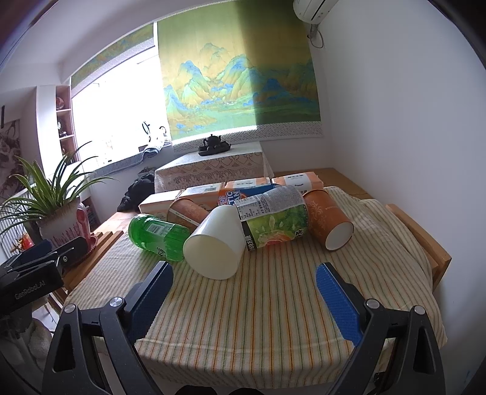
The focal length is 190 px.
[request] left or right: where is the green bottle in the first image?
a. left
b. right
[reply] a
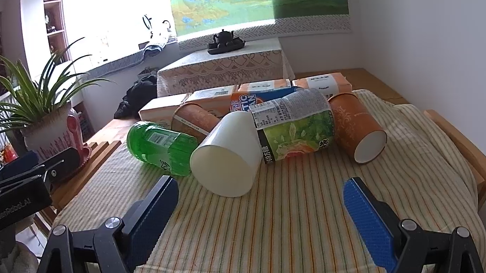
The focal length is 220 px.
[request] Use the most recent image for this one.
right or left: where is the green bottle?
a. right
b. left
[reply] b
